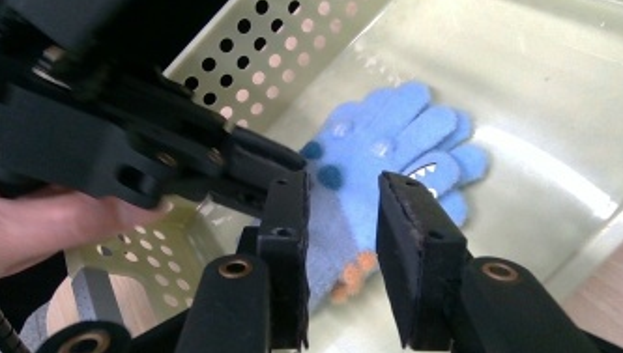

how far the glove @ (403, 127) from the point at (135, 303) Approx. 216mm.
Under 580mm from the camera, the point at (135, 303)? Yes.
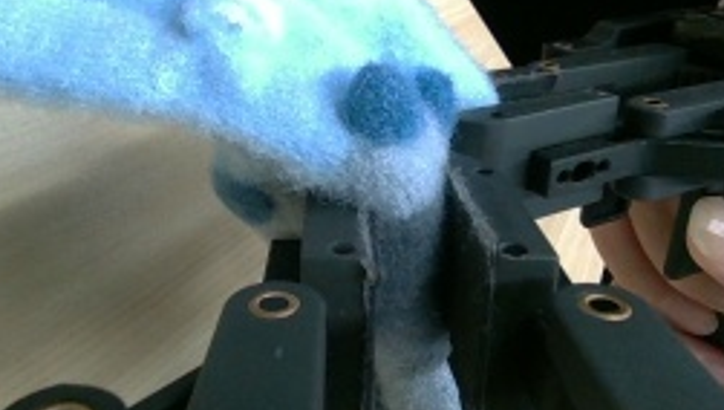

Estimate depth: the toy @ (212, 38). Approx. 79mm.
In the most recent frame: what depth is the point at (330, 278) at Approx. 68mm.
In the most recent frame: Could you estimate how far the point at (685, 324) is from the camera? Approx. 190mm.
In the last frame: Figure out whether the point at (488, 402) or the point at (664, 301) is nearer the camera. The point at (488, 402).
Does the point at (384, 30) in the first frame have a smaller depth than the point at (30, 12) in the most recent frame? No.
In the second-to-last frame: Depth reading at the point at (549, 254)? Approx. 173mm.
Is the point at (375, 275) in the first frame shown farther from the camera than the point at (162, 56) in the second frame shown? Yes.
